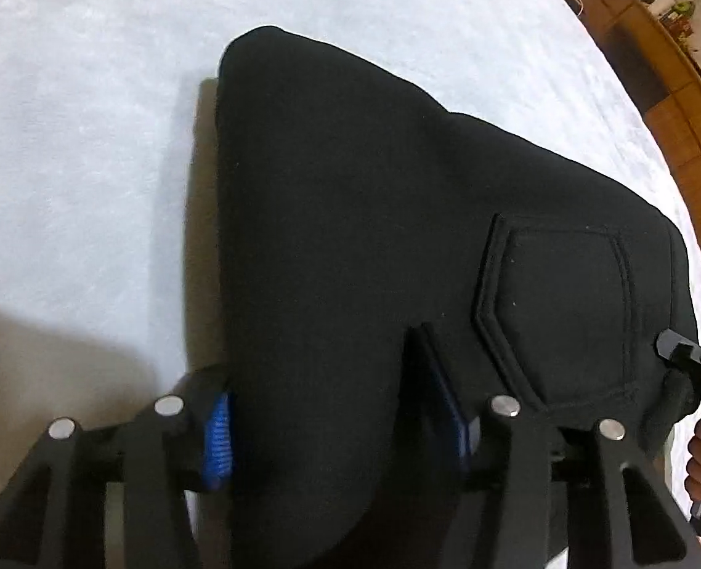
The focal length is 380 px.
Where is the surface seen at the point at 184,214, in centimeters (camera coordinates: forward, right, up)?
(10.9, -5.2, 2.1)

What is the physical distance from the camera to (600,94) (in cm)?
43.5

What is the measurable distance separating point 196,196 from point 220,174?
0.01m

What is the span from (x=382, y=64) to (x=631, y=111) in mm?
647

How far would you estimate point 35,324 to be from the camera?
0.251 ft

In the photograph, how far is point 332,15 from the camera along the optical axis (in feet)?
0.60

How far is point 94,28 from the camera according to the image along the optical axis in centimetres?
10.7

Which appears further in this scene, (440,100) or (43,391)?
(440,100)

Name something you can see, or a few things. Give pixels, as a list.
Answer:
- folded pants (394, 241)

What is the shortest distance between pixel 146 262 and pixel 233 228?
0.03m

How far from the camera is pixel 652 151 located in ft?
1.64

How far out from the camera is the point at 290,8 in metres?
0.17

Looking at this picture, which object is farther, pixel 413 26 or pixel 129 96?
pixel 413 26

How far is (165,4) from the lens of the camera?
0.13 meters

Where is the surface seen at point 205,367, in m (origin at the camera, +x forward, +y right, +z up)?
(0.099, -0.040, -0.024)

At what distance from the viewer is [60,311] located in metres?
0.08

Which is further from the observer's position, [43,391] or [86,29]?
[86,29]

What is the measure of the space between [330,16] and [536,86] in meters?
0.23
